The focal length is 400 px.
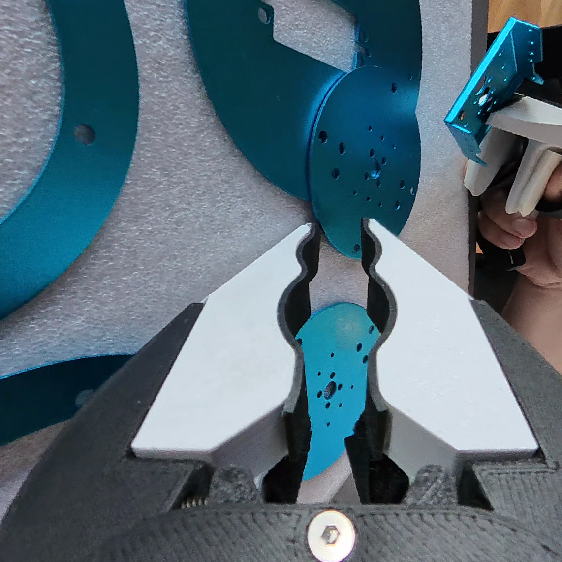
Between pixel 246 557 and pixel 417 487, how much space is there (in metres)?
0.025

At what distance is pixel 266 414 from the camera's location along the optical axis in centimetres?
7.2

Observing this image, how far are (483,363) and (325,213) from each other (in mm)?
90

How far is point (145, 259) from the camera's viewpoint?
112 millimetres

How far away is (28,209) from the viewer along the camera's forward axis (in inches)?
3.59

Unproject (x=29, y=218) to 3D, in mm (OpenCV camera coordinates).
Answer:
(-51, -14, 92)

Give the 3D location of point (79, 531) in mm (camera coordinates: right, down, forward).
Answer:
(-27, 34, 61)

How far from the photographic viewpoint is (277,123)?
0.128 metres

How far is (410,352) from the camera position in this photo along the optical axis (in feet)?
0.259

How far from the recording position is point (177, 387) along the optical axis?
0.080m

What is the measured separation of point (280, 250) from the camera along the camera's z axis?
0.115m

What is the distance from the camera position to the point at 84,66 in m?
0.092

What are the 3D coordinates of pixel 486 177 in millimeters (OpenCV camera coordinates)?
(128, -64, 225)

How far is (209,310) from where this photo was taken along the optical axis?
0.097 metres

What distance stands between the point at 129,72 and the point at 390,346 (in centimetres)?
8.7
